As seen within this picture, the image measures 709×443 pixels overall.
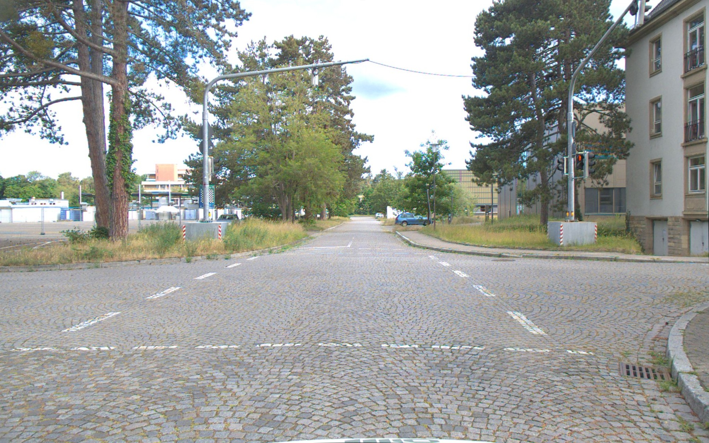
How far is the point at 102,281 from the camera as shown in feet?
44.6

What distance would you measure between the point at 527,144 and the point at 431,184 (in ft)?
30.9

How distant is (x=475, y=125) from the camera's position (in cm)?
3865

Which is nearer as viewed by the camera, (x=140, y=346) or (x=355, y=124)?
(x=140, y=346)

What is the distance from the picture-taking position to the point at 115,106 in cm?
2212

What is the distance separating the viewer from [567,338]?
7331mm

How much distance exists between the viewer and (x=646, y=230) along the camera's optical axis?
121 ft

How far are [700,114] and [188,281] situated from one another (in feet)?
100

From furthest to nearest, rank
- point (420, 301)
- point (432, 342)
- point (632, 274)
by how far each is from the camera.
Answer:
point (632, 274)
point (420, 301)
point (432, 342)

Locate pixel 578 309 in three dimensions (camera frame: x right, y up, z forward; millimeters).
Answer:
(3343, -1331, 9121)

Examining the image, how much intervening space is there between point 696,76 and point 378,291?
1085 inches

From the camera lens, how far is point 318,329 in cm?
752

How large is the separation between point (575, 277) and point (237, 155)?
4626 cm

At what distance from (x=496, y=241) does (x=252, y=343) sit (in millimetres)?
20048

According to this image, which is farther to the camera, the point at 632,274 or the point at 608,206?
the point at 608,206

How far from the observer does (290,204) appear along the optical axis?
54701 millimetres

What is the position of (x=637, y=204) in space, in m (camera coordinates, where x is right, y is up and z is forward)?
(17.65, 0.80, 38.01)

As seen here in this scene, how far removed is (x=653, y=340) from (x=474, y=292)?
146 inches

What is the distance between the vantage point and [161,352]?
257 inches

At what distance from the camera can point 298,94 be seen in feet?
181

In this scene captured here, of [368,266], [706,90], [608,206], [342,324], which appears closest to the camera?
[342,324]

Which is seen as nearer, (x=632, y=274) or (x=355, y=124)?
(x=632, y=274)

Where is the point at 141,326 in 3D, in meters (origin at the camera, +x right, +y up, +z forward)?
(-2.96, -1.40, 8.07)
